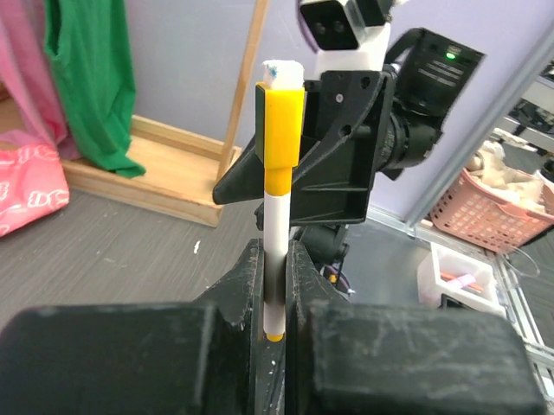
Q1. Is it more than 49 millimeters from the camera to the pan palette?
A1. Pan palette not found

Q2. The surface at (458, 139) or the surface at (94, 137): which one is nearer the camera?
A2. surface at (94, 137)

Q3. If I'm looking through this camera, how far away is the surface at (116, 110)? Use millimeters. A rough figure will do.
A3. 764

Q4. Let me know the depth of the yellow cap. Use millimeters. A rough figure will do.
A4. 97

